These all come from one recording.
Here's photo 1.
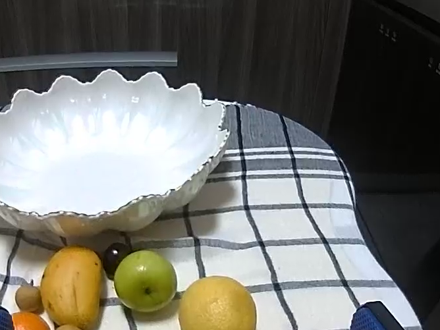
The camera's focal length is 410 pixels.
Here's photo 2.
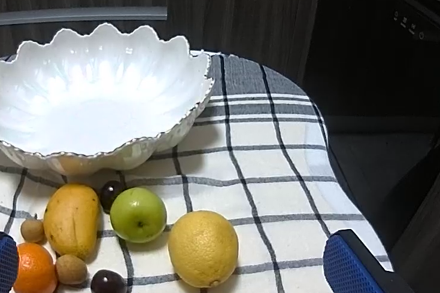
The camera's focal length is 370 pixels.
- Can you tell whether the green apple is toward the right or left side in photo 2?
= left
